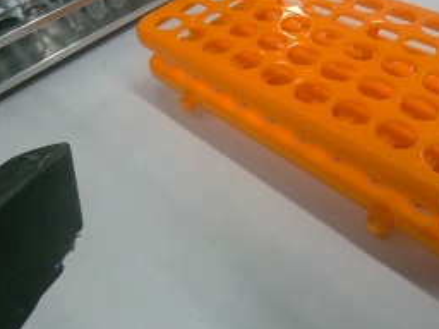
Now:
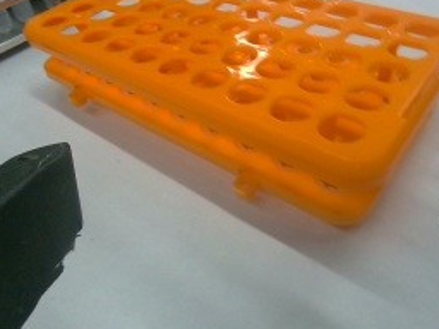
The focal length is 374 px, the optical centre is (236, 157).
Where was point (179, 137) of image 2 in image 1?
[303, 162]
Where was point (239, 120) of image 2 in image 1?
[392, 166]
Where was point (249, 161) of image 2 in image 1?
[386, 201]
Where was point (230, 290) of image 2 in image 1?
[366, 328]
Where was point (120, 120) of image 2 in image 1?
[227, 129]
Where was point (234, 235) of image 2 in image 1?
[361, 269]
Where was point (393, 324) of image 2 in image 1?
out of view
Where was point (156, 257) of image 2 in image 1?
[287, 285]
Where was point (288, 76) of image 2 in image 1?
[433, 116]
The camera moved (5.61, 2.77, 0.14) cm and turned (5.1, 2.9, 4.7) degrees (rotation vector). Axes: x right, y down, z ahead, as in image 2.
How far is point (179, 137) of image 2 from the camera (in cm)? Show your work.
Match in image 1: (303, 162)
Lens distortion: small
Corrected for the turn = (303, 162) rotated by (-5.1, -2.9, -4.7) degrees = (285, 190)
Disparity in x = 285 - 179 = 106 px
Pixels from centre = 285 - 236 = 49 px
Depth = (focal length * move right - pixels from centre * move ahead) / disparity = (374 * 5.61 - 49 * 0.14) / 106 = (2098.14 - 6.86) / 106 = 2091.28 / 106 = 19.7 cm
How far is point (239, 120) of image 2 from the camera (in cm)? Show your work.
Match in image 1: (392, 166)
Lens distortion: small
Corrected for the turn = (392, 166) rotated by (-5.1, -2.9, -4.7) degrees = (372, 187)
Disparity in x = 372 - 239 = 133 px
Pixels from centre = 372 - 236 = 136 px
Depth = (focal length * move right - pixels from centre * move ahead) / disparity = (374 * 5.61 - 136 * 0.14) / 133 = (2098.14 - 19.04) / 133 = 2079.1 / 133 = 15.6 cm
